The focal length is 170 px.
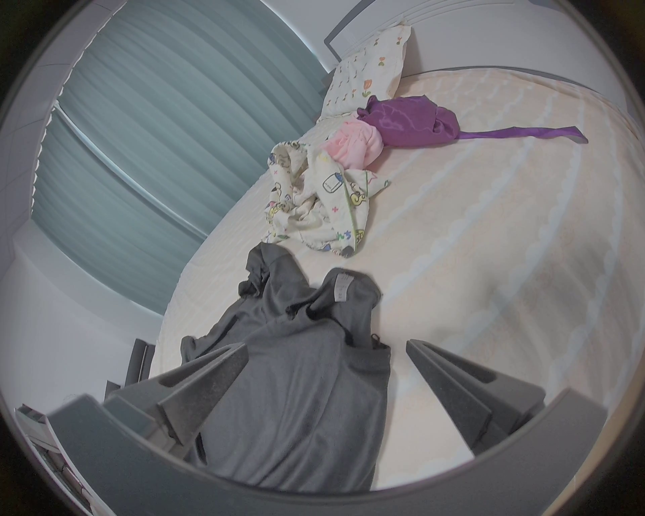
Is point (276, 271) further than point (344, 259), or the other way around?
point (276, 271)

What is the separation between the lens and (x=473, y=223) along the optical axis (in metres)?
0.143

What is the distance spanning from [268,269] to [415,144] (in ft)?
1.122

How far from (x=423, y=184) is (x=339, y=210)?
0.414 feet

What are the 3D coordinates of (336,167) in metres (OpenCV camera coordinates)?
(0.021, -0.127, 0.228)

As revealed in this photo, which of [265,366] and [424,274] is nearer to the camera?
[424,274]

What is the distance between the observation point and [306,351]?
179mm

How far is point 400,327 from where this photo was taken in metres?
0.143

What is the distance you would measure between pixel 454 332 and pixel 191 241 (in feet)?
6.406

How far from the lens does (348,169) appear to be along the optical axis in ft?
0.867

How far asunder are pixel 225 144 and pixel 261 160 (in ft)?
1.056

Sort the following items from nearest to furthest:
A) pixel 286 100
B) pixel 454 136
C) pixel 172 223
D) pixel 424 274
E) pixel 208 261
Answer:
pixel 424 274 < pixel 454 136 < pixel 208 261 < pixel 286 100 < pixel 172 223

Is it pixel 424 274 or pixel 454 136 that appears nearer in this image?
pixel 424 274

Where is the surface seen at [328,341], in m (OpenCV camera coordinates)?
(0.007, 0.085, 0.169)

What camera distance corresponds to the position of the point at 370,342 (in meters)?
0.147

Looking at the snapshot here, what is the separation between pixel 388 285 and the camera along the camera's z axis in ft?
0.567

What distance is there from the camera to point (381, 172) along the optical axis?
0.284m

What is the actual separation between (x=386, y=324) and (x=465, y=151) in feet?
0.902

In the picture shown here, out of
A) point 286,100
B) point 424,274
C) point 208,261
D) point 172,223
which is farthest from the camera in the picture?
point 172,223

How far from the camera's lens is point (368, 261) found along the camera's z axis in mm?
204

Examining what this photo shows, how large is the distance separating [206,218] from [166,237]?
487mm

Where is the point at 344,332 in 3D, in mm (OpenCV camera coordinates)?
(22, 73, 162)

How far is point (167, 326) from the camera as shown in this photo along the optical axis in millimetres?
738
